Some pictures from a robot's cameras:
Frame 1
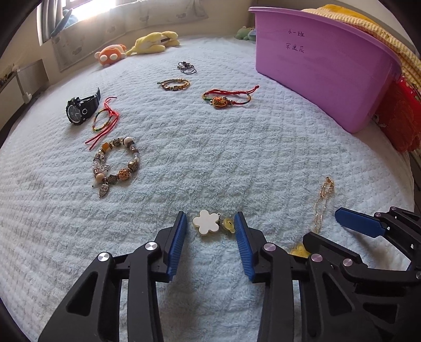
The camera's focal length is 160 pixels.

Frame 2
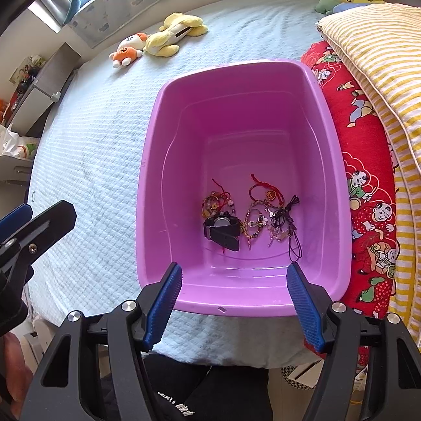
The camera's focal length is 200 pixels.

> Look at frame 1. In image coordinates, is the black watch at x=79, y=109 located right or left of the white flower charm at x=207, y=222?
Left.
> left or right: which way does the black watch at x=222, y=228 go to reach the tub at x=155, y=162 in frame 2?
Left.
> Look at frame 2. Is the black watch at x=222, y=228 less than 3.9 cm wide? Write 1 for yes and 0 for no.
0
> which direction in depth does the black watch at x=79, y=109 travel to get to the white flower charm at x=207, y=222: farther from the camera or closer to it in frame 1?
Closer.
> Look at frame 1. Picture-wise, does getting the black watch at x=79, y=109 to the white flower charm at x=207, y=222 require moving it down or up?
Down.
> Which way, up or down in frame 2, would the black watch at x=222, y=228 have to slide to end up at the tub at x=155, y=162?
Up.
